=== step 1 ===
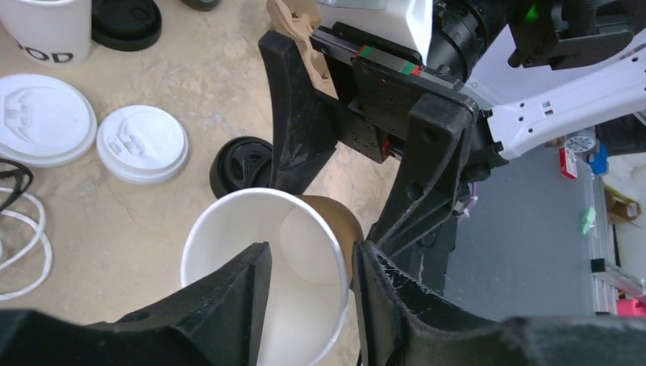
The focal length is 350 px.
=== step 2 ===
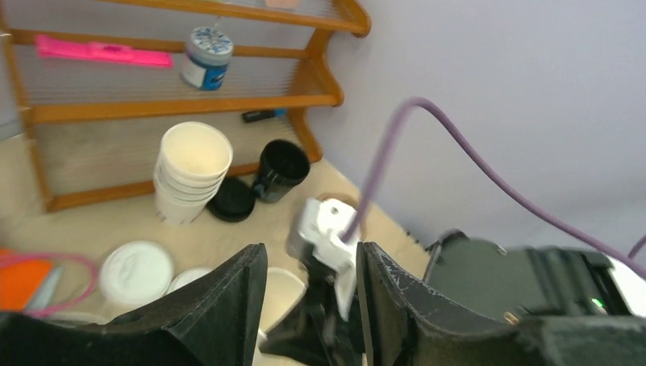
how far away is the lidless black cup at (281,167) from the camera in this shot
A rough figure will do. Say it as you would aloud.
Six hundred thirty-five millimetres
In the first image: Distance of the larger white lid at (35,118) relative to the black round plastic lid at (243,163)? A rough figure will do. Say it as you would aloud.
One hundred ninety-four millimetres
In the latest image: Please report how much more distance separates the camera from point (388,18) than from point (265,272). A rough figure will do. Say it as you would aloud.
Four hundred seventy-four millimetres
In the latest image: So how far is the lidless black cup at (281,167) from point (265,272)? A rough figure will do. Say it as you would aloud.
Four hundred ninety-eight millimetres
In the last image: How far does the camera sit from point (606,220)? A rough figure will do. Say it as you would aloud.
Six hundred seven millimetres
